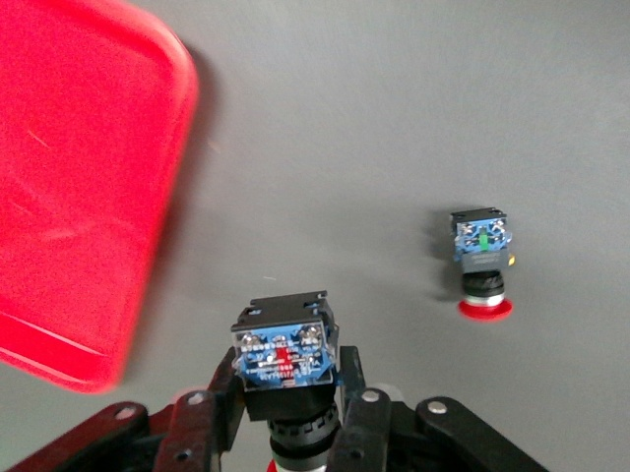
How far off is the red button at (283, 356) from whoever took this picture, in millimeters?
It's about 132 millimeters away.
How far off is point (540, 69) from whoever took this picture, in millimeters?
It's about 246 millimeters away.
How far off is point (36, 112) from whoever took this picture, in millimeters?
It's about 299 millimeters away.
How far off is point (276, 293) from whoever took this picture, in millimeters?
It's about 325 millimeters away.
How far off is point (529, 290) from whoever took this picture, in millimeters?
It's about 295 millimeters away.
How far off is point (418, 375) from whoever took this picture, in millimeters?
It's about 332 millimeters away.
